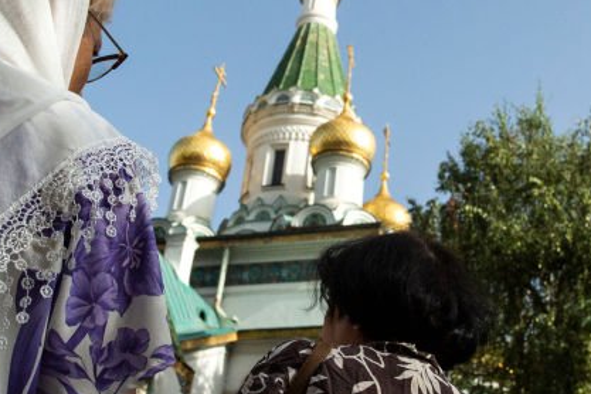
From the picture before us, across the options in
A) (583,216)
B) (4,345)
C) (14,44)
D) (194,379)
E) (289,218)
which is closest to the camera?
(4,345)

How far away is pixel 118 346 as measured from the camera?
5.81ft

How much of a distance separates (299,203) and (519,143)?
10151mm

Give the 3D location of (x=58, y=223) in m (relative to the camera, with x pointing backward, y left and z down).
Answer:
(-1.77, 0.41, 0.05)

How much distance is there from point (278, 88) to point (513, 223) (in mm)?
15758

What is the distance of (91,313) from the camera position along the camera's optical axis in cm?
176

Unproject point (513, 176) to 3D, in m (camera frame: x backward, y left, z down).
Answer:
(-19.68, -4.33, -0.41)

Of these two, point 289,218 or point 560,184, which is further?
point 289,218

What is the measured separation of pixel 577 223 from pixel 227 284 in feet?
37.0

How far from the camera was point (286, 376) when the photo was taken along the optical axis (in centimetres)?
222

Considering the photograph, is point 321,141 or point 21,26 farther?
point 321,141

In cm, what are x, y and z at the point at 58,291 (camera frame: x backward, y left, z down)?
(-175, 41, 16)

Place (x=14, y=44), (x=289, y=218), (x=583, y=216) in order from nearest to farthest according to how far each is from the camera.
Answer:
(x=14, y=44) < (x=583, y=216) < (x=289, y=218)

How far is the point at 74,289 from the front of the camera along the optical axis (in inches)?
69.1

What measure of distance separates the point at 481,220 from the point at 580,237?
188 cm

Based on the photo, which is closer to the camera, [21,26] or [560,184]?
[21,26]

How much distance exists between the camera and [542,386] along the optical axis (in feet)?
57.8

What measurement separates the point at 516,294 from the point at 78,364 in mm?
17647

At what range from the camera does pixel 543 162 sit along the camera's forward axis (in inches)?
772

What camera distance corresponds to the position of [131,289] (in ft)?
5.98

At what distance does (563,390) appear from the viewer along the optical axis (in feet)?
57.6

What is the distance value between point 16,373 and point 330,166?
27124mm

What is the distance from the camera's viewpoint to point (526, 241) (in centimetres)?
1852
